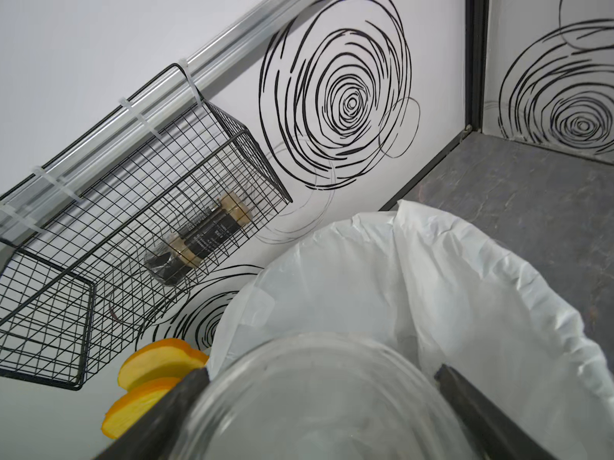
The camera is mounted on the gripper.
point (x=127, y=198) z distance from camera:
34.2cm
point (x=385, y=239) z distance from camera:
22.9cm
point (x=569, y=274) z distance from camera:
36.9cm
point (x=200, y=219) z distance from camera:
26.2cm
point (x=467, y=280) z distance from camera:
18.9cm
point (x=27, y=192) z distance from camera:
28.6cm
